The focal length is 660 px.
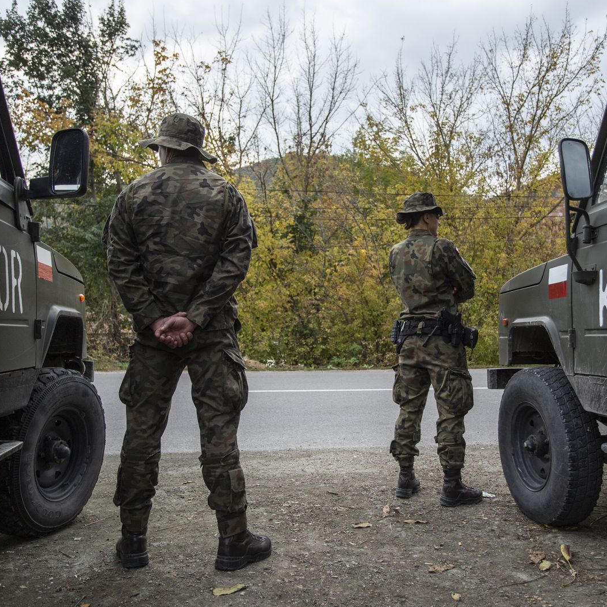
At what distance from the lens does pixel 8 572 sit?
3.09 metres

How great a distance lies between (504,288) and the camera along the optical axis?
4.34m

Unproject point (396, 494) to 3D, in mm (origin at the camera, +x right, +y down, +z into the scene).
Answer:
(597, 1231, 4250)

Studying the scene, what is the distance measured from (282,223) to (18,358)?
15.1 meters

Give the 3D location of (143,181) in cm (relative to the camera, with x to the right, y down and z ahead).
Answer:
(-77, -58, 315)

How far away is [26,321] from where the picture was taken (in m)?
3.17

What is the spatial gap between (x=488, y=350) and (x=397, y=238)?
346cm

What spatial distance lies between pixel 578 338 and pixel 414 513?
1.45 metres

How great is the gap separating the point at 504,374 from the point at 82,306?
8.95 ft

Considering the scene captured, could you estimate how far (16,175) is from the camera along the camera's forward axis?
331cm

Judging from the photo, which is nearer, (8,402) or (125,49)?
(8,402)

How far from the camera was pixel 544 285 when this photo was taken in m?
3.65

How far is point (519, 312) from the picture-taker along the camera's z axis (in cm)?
403

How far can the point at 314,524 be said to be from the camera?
372cm

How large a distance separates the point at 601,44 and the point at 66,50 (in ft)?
59.4

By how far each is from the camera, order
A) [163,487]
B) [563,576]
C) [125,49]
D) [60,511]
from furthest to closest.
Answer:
1. [125,49]
2. [163,487]
3. [60,511]
4. [563,576]

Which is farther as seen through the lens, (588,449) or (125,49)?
(125,49)

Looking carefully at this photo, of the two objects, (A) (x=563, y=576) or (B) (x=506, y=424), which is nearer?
(A) (x=563, y=576)

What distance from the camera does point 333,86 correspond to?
20.9 meters

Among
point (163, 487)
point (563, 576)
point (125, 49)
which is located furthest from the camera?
point (125, 49)

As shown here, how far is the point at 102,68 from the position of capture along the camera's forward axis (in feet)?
74.1

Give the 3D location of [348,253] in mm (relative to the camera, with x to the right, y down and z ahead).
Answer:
(1117, -1261, 16500)

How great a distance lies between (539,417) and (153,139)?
2.58 meters
